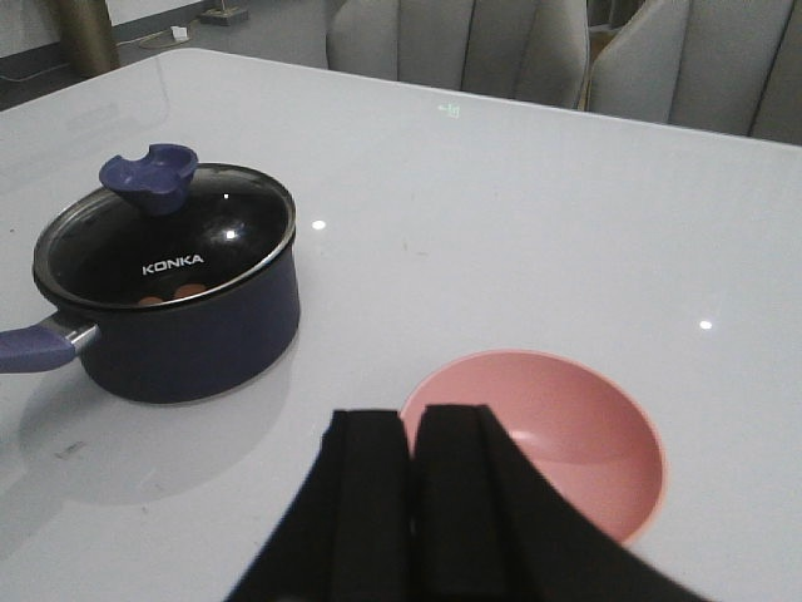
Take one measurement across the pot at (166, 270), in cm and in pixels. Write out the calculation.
True size ≈ 17.0 cm
Opposite edges: (134, 399), (186, 149)
Size in pixels = √((186 - 134)² + (399 - 149)²) = 255 px
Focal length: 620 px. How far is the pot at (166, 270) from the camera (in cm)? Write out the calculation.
Depth = focal length × true size / size in pixels = 620 × 17.0 / 255 = 41.3 cm
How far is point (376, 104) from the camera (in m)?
0.86
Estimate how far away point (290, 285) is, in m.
0.44
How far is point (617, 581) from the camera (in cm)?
6.4
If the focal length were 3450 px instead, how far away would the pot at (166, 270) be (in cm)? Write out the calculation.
Depth = focal length × true size / size in pixels = 3450 × 17.0 / 255 = 230.0 cm
